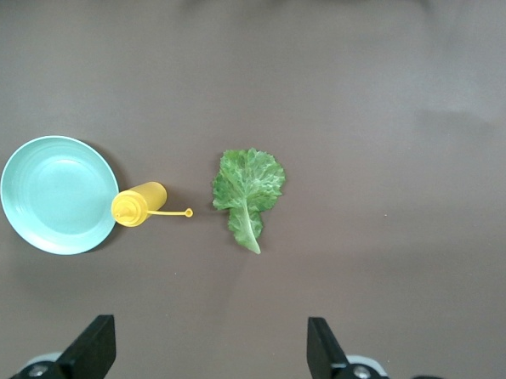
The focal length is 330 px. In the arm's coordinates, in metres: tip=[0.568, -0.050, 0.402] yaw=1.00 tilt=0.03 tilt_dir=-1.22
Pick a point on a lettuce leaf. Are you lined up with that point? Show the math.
Lettuce leaf: pixel (247, 183)
Where the gripper would land: (232, 208)
Offset right in the picture ≈ 0.027 m
Offset up in the picture ≈ 0.041 m
Picture right, in the arm's axes = (cos(yaw), sin(yaw)) = (cos(1.00), sin(1.00)) = (0.540, 0.841)
Picture up, in the arm's axes = (-sin(yaw), cos(yaw)) = (-0.841, 0.540)
Move = offset right × picture right + offset up × picture up = 0.027 × (0.540, 0.841) + 0.041 × (-0.841, 0.540) = (-0.020, 0.045) m
Goal = tip + move = (0.568, -0.050) + (-0.020, 0.045) = (0.548, -0.005) m
Length of the move = √((-0.020)² + 0.045²) = 0.049 m
Lined up (within 0.02 m)? 0.049 ≥ 0.02, so no
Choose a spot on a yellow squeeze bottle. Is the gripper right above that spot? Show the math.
Yellow squeeze bottle: pixel (134, 204)
Where the gripper would land: (232, 208)
Offset right in the picture ≈ -0.119 m
Offset up in the picture ≈ 0.027 m
Picture right, in the arm's axes = (cos(yaw), sin(yaw)) = (cos(1.00), sin(1.00)) = (0.540, 0.841)
Picture up, in the arm's axes = (-sin(yaw), cos(yaw)) = (-0.841, 0.540)
Move = offset right × picture right + offset up × picture up = -0.119 × (0.540, 0.841) + 0.027 × (-0.841, 0.540) = (-0.087, -0.085) m
Goal = tip + move = (0.568, -0.050) + (-0.087, -0.085) = (0.481, -0.135) m
Length of the move = √((-0.087)² + (-0.085)²) = 0.122 m
Lined up (within 0.02 m)? 0.122 ≥ 0.02, so no
